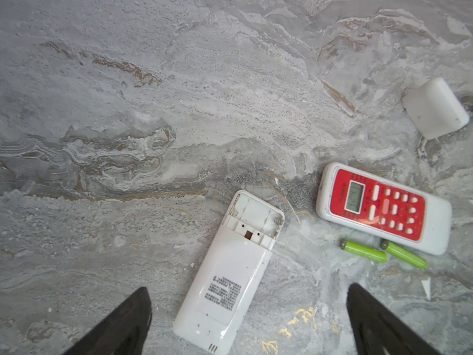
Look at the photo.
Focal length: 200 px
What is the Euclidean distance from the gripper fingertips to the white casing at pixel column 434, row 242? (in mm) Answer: 208 mm.
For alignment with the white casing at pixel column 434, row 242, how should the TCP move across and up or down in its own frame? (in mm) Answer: Move 184 mm to the right and 47 mm down.
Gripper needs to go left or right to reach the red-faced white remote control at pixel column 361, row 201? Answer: Going by the photo, right.
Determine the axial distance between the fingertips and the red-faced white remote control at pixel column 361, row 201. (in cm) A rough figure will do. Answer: Approx. 10 cm.
